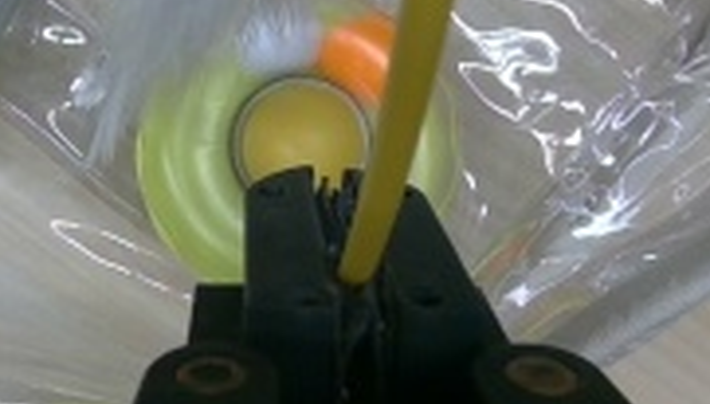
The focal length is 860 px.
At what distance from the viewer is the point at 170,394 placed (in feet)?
0.232

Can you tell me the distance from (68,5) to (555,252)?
0.582 feet

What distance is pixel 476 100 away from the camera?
0.287 metres

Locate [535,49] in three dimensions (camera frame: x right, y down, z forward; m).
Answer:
(0.058, -0.050, 0.288)

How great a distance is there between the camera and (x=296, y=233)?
0.334 feet

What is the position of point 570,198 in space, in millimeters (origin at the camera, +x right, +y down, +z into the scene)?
(70, -1, 293)

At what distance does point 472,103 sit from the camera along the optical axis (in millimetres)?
286

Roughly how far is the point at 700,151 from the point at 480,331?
242 millimetres

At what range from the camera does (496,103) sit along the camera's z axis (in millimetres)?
288

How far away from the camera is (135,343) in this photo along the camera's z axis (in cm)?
27.6

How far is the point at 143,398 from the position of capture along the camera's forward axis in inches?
2.75

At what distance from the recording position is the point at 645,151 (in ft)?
0.970

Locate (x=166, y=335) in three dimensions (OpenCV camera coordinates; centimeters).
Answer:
(-6.3, 4.4, 27.7)

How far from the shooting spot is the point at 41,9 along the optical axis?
255 millimetres

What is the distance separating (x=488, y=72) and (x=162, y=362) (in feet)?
0.742
